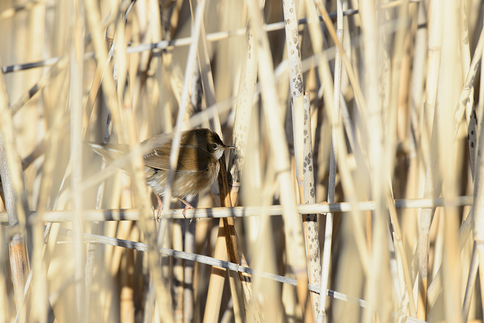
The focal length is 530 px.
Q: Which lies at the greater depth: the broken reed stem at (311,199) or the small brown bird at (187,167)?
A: the small brown bird
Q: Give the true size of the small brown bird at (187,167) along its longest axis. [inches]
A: roughly 5.4 inches
